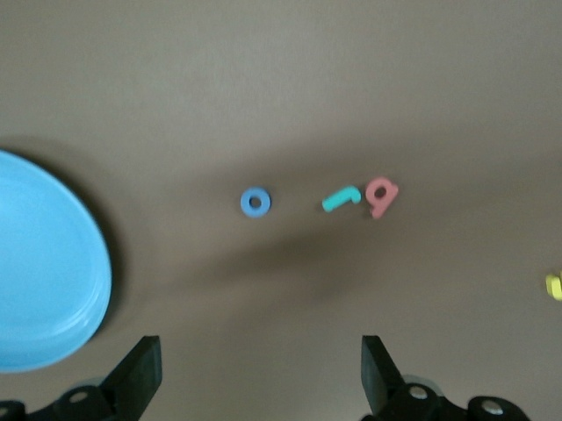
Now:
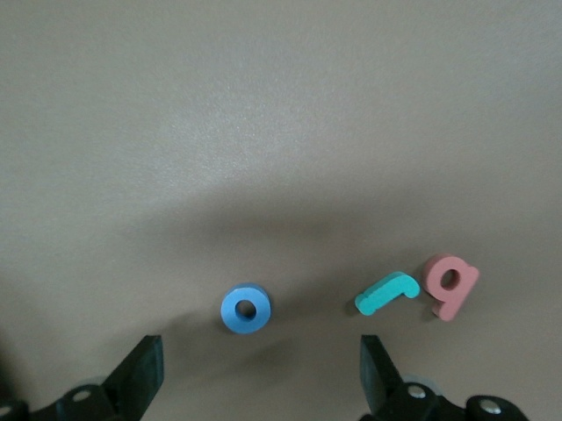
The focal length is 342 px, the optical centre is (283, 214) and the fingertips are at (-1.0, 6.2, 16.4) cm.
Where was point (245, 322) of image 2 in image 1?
[255, 210]
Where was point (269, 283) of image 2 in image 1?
[269, 187]
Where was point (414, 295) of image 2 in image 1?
[357, 201]
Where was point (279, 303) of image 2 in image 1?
[275, 200]
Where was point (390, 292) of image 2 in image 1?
[343, 198]
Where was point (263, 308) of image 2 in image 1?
[266, 202]
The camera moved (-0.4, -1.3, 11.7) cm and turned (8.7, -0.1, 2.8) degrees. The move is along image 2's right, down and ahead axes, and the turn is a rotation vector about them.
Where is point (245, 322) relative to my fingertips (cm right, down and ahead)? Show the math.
Match in image 1: (255, 210)
Lens distortion: small
With the camera's turn undone = (255, 210) rotated by (-8.7, 0.1, -2.8) degrees = (256, 264)
Shift in y = 264 − 322 = -58 px
Pixels from centre = 264 − 214 = 50 px
Depth = (focal length × move down − pixels from centre × move ahead) ÷ shift = (342 × (-1.3) − 50 × 11.7) ÷ (-58) = (-444.6 − 585) ÷ (-58) = -1029.6 ÷ (-58) = 17.8 cm
Right of the camera = (x − centre x) × depth ÷ focal length = (245 − 283) × 17.8 ÷ 342 = -2.0 cm
Down from the camera = (y − centre y) × depth ÷ focal length = (322 − 214) × 17.8 ÷ 342 = 5.6 cm
From the fingertips = (right, down, depth) − fingertips = (-2.0, 5.6, 17.8) − (-1.0, 6.2, 16.4) = (-1.0, -0.6, 1.4) cm
Would closing now pinch that exact spot? maybe
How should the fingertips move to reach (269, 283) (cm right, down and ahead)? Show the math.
Match in image 1: (269, 187)
Lens distortion: small
With the camera's turn undone = (269, 187) rotated by (-8.7, 0.1, -2.8) degrees = (270, 240)
Shift in y = 240 − 283 = -43 px
Pixels from centre = 240 − 214 = 26 px
Depth = (focal length × move down − pixels from centre × move ahead) ÷ shift = (342 × (-1.3) − 26 × 11.7) ÷ (-43) = (-444.6 − 304.2) ÷ (-43) = -748.8 ÷ (-43) = 17.4 cm
Right of the camera = (x − centre x) × depth ÷ focal length = (269 − 283) × 17.4 ÷ 342 = -0.7 cm
Down from the camera = (y − centre y) × depth ÷ focal length = (283 − 214) × 17.4 ÷ 342 = 3.5 cm
From the fingertips = (right, down, depth) − fingertips = (-0.7, 3.5, 17.4) − (-1.0, 6.2, 16.4) = (0.3, -2.7, 1.0) cm
Would closing now pinch that exact spot? no
